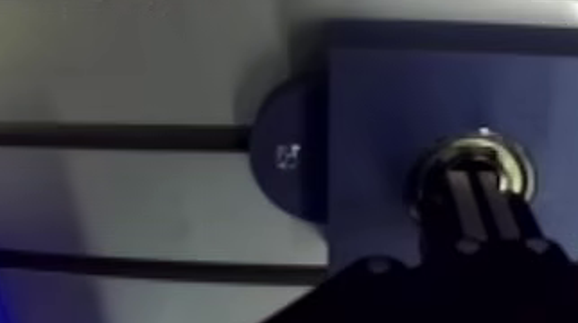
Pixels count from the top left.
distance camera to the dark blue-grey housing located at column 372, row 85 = 0.166 meters
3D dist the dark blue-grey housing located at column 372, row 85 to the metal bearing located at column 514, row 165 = 0.042 meters
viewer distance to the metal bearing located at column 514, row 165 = 0.169 meters
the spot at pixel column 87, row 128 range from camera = 0.211 meters
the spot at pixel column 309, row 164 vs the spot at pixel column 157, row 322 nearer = the spot at pixel column 309, row 164
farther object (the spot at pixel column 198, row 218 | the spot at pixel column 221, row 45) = the spot at pixel column 198, row 218
